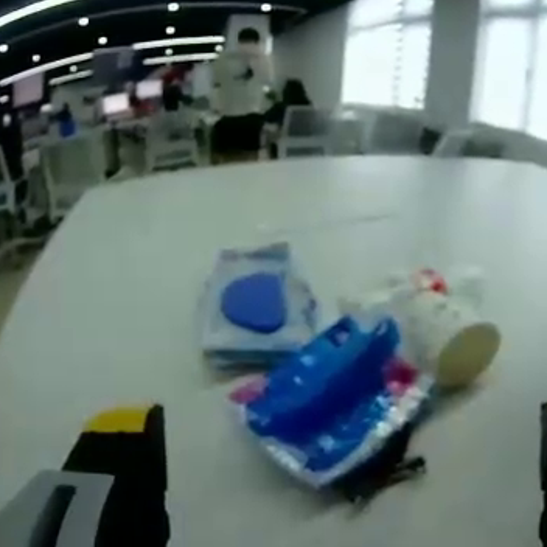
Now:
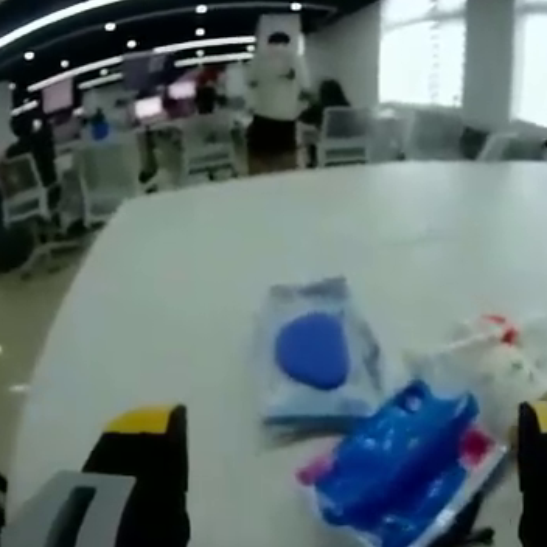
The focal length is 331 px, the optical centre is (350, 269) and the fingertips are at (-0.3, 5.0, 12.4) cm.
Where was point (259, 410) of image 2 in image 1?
[202, 351]
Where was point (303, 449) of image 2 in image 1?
[240, 380]
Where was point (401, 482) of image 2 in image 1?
[326, 402]
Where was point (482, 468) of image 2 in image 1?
[409, 398]
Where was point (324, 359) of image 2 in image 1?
[264, 309]
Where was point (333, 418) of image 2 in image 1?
[267, 352]
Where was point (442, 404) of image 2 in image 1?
[366, 336]
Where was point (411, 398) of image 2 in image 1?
[339, 333]
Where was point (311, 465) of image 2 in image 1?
[244, 388]
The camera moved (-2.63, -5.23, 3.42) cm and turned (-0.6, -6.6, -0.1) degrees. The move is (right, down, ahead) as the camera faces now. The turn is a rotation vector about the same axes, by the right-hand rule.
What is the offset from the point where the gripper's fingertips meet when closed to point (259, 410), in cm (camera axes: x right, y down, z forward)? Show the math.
In image 1: (202, 351)
Lens distortion: too large to triangulate
Estimated depth ≈ 27.9 cm
Right of the camera ≈ -8.4 cm
Down from the camera ≈ 13.1 cm
Offset = (right, down, depth) − fingertips = (-8.4, 13.1, 27.9) − (-0.3, 5.0, 12.4) = (-8.1, 8.1, 15.5) cm
Would the fingertips close on that exact spot? no
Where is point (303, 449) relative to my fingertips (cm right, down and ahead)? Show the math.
In image 1: (240, 380)
Lens distortion: too large to triangulate
Estimated depth ≈ 24.6 cm
Right of the camera ≈ -3.9 cm
Down from the camera ≈ 15.1 cm
Offset = (right, down, depth) − fingertips = (-3.9, 15.1, 24.6) − (-0.3, 5.0, 12.4) = (-3.6, 10.1, 12.2) cm
Would the fingertips close on that exact spot? no
